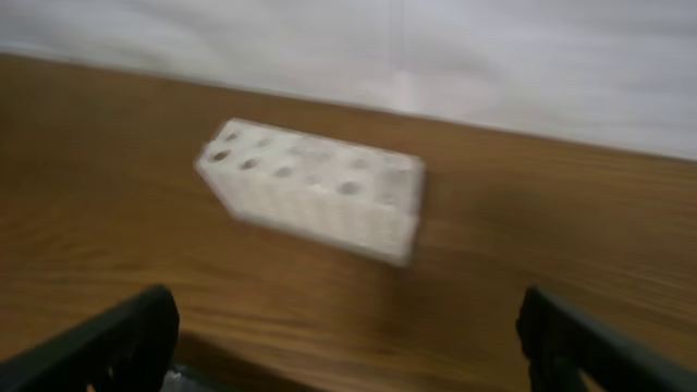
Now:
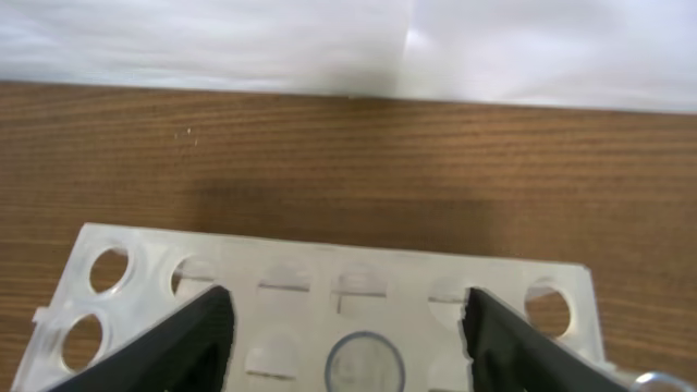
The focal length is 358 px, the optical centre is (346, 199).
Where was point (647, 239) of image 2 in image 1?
[523, 208]
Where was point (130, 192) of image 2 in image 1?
hidden
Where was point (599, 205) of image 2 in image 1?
[499, 186]
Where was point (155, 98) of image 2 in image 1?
[263, 97]
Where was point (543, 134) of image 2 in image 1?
[479, 144]
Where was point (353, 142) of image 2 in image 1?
[362, 132]
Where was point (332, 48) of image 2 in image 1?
[357, 78]
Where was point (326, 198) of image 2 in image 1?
hidden
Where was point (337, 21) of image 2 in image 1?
[359, 63]
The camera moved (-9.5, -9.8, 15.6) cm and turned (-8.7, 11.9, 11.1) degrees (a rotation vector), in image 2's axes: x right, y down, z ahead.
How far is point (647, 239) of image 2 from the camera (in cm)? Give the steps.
Same point in image 1: (523, 208)
Lens distortion: small
Corrected for the turn = (523, 208) rotated by (8.7, -11.9, -11.1) degrees = (433, 130)
Shift in x = 433 − 647 = -214 px
Pixels from centre = 433 − 346 = 87 px
Depth = (focal length × move right − pixels from centre × move ahead) ÷ shift = (358 × (-9.5) − 87 × 15.6) ÷ (-214) = (-3401 − 1357.2) ÷ (-214) = -4758.2 ÷ (-214) = 22.2 cm
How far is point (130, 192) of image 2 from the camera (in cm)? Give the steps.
Same point in image 1: hidden, so can't triangulate
Depth by eye ≈ 23.8 cm
